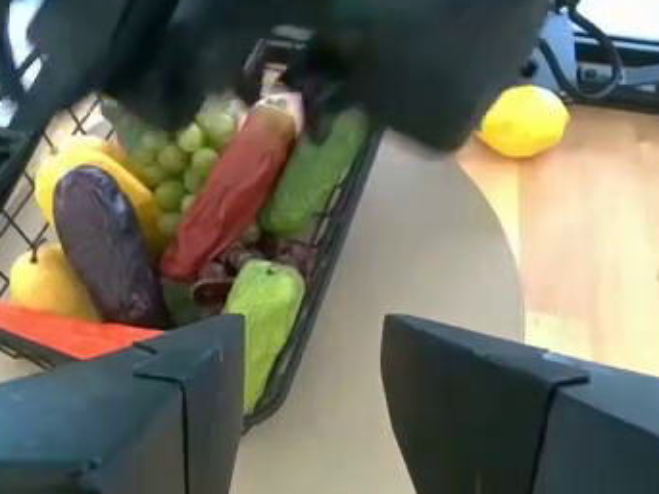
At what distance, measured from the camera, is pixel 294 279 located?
0.31m

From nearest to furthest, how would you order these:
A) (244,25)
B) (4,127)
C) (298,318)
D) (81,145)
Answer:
(244,25) < (298,318) < (81,145) < (4,127)

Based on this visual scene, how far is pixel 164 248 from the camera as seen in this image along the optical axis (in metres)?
0.39

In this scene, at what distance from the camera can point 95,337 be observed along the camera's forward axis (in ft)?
1.05

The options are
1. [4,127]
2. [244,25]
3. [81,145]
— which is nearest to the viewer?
[244,25]

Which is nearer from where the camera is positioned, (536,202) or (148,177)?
(148,177)

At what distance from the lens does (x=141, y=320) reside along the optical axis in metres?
0.33

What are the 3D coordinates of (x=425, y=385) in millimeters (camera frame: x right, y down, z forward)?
(14, 20, 93)

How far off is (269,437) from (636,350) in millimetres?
248

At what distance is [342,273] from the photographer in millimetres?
449

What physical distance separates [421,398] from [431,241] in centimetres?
38.0

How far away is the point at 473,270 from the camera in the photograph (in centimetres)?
45.7

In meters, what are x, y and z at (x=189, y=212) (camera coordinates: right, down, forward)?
(-0.083, -0.020, 0.358)

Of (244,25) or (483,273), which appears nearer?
(244,25)

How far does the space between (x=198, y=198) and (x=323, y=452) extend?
0.557 ft

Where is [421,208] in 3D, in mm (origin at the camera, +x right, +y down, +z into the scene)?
(69, -29, 485)

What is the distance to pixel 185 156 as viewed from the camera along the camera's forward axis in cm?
38.3

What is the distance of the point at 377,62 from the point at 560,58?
1.257 feet

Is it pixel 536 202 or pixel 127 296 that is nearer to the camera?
pixel 127 296

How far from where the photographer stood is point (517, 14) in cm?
21.0

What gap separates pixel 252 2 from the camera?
0.637 ft

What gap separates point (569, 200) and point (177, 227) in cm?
30.1

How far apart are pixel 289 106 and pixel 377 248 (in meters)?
0.13
